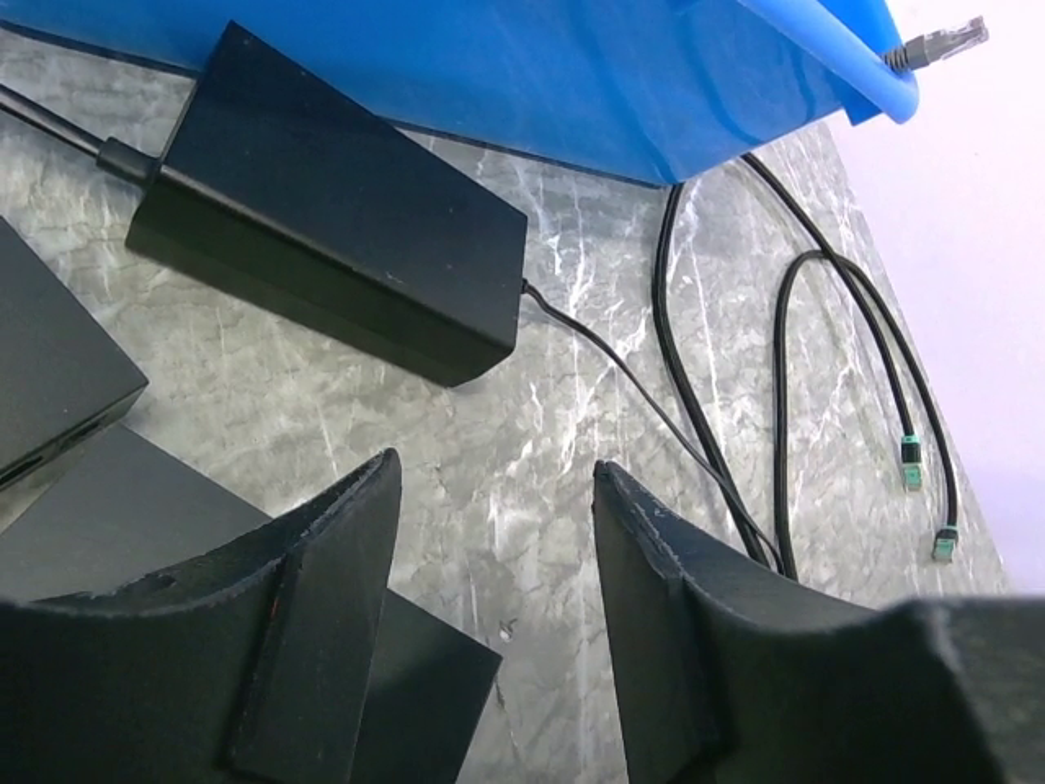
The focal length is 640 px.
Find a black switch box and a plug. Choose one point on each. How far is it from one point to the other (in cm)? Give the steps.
Black switch box: pixel (288, 196), depth ≈ 16.0 cm
Plug: pixel (944, 543), depth ≈ 49.9 cm
Offset in the image plane ≈ 42.6 cm
Depth offset = 49.9 - 16.0 = 33.9 cm
Distance = √(offset in the image plane² + depth offset²) = √(42.6² + 33.9²) = 54.4 cm
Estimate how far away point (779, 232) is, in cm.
47.5
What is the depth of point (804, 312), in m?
0.46
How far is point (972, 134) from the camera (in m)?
0.60
